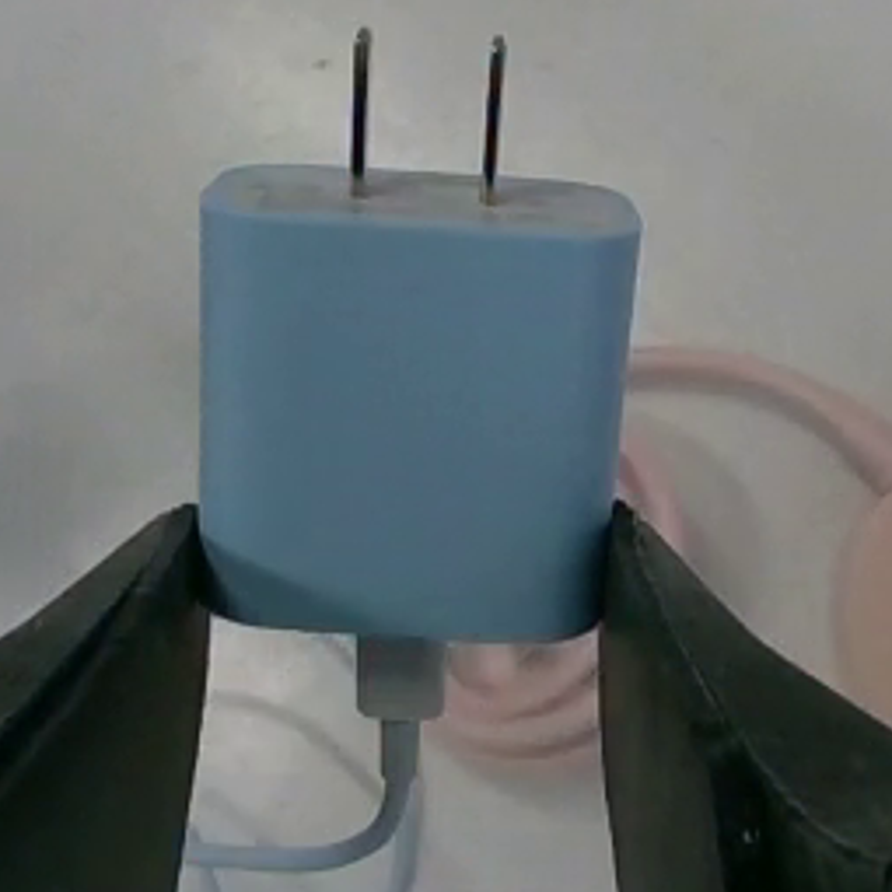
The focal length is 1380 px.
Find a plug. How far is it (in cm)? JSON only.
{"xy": [411, 330], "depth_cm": 13.4}
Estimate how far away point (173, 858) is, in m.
0.125
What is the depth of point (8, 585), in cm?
38.6
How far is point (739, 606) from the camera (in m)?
0.350
